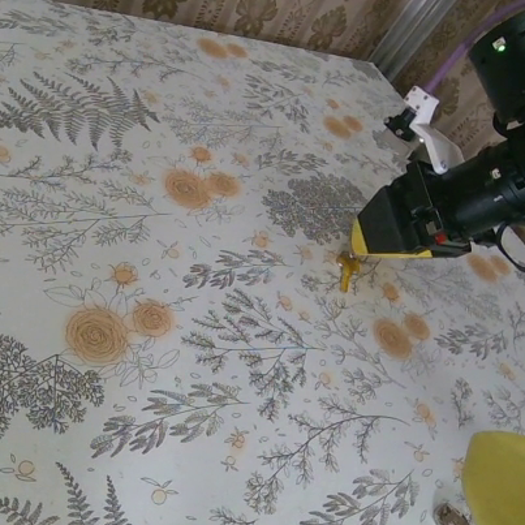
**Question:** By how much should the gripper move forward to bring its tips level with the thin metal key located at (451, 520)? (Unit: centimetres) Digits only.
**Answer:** 17

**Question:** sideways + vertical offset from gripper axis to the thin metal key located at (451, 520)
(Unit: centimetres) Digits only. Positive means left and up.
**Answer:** (-17, -23)

